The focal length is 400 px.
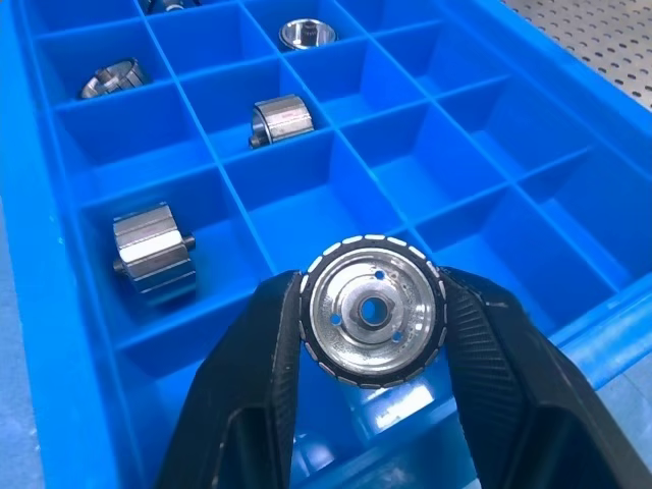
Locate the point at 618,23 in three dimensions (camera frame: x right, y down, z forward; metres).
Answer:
(0.231, -0.178, 0.312)

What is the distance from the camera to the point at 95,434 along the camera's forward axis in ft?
0.263

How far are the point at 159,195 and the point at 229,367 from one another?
3.90 inches

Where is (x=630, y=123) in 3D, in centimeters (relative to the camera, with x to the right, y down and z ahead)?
(12.3, -5.0, 15.9)

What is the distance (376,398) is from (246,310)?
0.079m

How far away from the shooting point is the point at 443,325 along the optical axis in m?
0.097

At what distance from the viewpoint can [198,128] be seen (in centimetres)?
16.0

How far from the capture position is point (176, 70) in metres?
0.216

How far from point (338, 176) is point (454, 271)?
3.57 inches

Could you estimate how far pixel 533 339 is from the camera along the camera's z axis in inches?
2.76

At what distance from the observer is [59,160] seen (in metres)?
0.134

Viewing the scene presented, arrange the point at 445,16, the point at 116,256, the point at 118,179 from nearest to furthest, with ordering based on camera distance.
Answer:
the point at 116,256 → the point at 118,179 → the point at 445,16

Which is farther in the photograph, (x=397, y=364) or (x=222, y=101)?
(x=222, y=101)

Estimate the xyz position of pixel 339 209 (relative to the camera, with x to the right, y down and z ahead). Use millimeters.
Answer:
(6, -18, 185)

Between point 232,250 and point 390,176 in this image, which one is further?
point 390,176

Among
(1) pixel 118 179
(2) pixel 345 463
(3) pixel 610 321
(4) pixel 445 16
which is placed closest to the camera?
(2) pixel 345 463

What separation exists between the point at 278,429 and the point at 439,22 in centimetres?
23.1

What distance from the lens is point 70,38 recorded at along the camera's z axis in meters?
0.185

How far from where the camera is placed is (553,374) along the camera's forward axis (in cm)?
6.5

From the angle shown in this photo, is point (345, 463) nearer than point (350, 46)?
Yes

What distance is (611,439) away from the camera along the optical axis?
0.192 ft

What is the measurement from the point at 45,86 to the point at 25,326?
0.115m

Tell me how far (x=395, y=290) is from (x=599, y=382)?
0.189 feet
